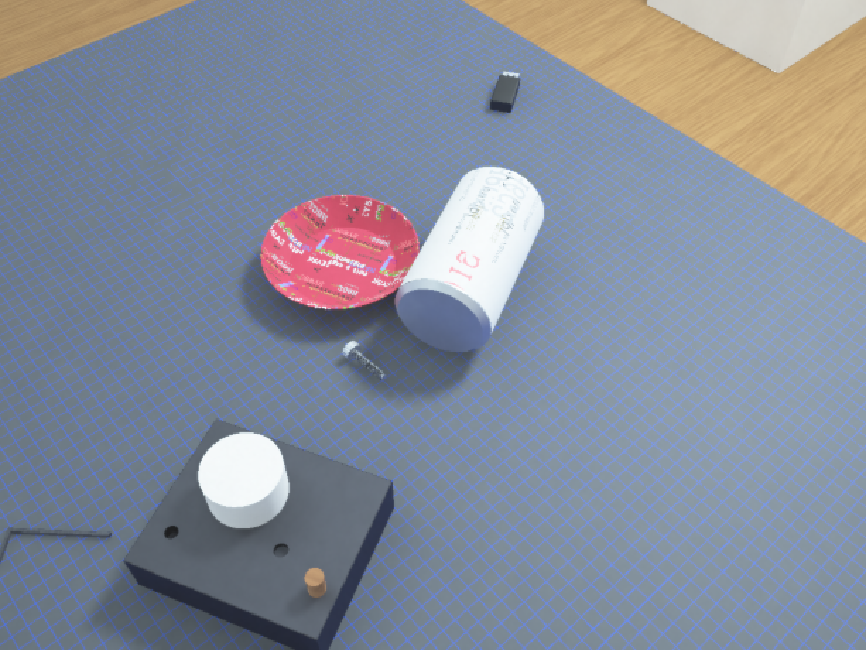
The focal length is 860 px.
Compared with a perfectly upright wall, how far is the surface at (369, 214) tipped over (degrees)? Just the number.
44
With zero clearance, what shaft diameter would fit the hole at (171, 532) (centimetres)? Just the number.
0.8
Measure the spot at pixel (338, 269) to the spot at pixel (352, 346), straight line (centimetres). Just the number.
7.7
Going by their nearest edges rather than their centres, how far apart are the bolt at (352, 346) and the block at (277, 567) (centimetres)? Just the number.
7.7
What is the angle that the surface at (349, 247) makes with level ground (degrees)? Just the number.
0
